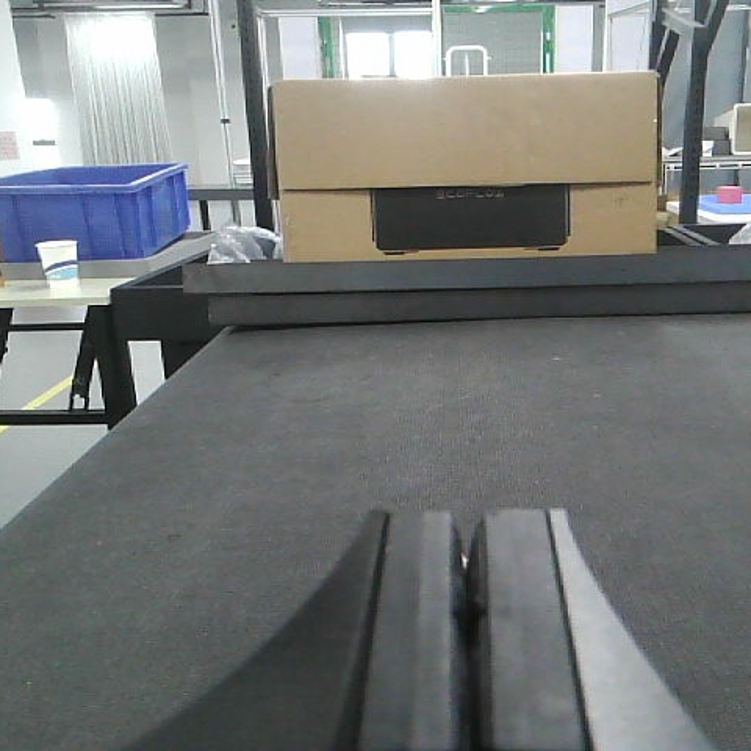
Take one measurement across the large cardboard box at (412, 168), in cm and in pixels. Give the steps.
Real size ≈ 49.8 cm
Edges: (277, 172), (656, 162)
Size in pixels = √((656 − 277)² + (172 − 162)²) = 379 px
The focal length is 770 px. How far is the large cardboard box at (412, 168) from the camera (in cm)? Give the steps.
Distance = focal length × real size ÷ size in pixels = 770 × 49.8 ÷ 379 = 101.2 cm
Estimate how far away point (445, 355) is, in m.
0.815
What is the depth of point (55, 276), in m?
1.504
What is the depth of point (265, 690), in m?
0.073
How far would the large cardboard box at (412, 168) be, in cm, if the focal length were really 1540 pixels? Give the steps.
Distance = focal length × real size ÷ size in pixels = 1540 × 49.8 ÷ 379 = 202.4 cm
